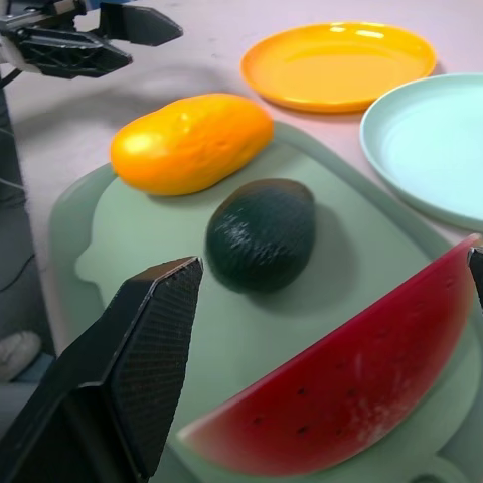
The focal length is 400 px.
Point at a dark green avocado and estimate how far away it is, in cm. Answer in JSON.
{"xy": [260, 238], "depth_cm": 19.1}
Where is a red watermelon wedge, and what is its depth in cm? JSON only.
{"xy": [340, 394], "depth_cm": 11.9}
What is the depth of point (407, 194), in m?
0.250
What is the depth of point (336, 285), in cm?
21.6
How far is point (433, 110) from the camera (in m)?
0.325
